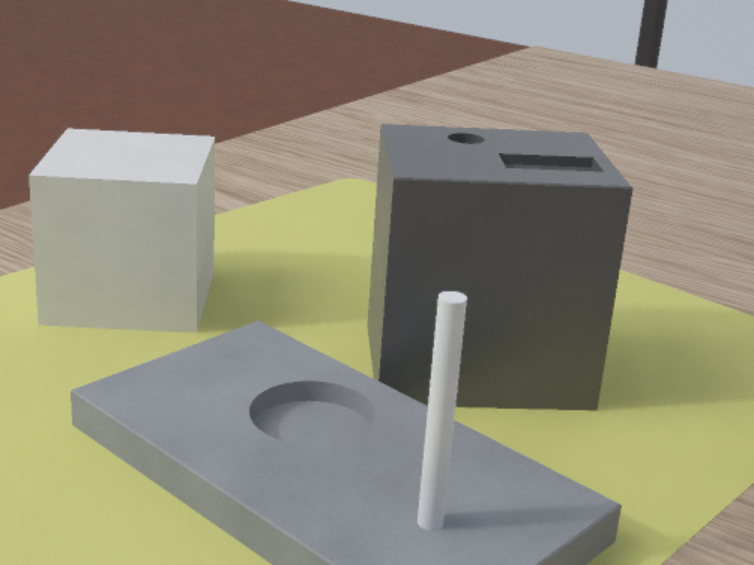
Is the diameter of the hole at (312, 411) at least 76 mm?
nope
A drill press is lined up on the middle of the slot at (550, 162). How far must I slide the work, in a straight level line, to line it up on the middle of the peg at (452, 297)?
105 mm
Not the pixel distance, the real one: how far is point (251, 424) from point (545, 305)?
95 mm
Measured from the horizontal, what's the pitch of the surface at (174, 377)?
0 deg
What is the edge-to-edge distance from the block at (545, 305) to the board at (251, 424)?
4 mm
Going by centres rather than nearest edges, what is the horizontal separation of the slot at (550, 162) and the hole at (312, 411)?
83 mm
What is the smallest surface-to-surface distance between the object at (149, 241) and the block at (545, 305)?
59 mm
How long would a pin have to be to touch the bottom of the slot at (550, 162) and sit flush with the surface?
3 mm
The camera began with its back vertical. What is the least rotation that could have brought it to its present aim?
24 deg
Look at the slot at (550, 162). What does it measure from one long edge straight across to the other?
14 mm
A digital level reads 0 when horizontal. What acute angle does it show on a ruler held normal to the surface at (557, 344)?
0 deg
